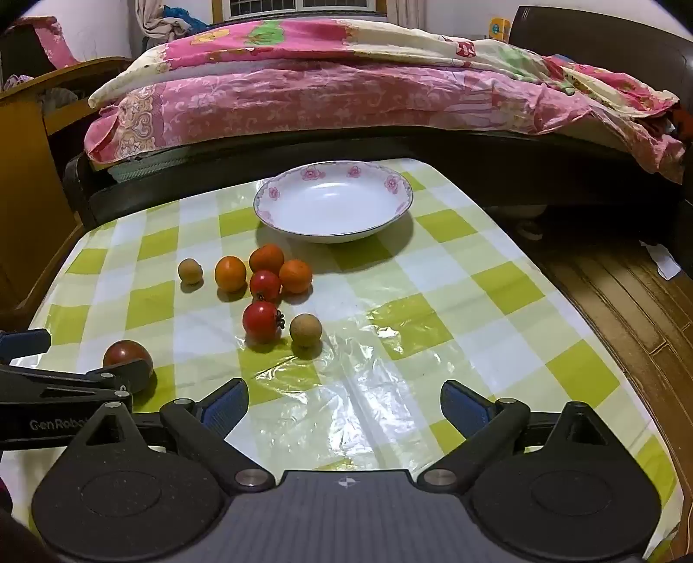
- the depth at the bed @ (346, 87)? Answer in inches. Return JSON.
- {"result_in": 15.4}
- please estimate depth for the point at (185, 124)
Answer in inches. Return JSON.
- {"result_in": 14.4}
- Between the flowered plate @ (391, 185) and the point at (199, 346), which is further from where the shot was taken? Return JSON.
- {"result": "flowered plate @ (391, 185)"}
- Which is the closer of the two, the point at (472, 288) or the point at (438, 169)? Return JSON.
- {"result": "point at (472, 288)"}
